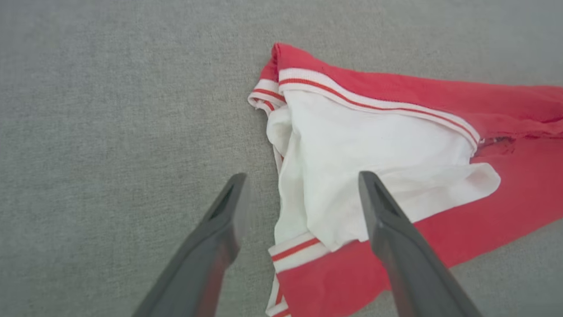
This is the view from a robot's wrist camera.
**Question:** Which has the lower depth value, the spot at (422, 257) or the spot at (51, 276)? Tell me briefly.
**Answer:** The spot at (422, 257) is closest.

**Question:** How far is the spot at (449, 124) away from the spot at (501, 308) in centimetres? Tell me briefly.
**Answer:** Roughly 14.3 cm.

**Question:** What depth does the camera see the spot at (168, 91) at in centimetres? Tell me briefly.
**Answer:** That's 20.9 cm.

**Question:** Determine whether the spot at (449, 124) is positioned at a distance of less than 50 cm from the camera. True or false?
**Answer:** true

**Question:** How far does the spot at (399, 75) lie from the point of view of this shot in centimetres? Tell me briefly.
**Answer:** 21.9 cm from the camera.

**Question:** Tell me how far into the scene the spot at (549, 103) sits, measured from the camera. Measure in centimetres. Tell me briefly.
**Answer:** Maybe 22.1 cm.

**Question:** Tell me how far into the scene the spot at (501, 308) sits, measured from the camera. Measure in centimetres. Tell me briefly.
**Answer:** Roughly 19.4 cm.

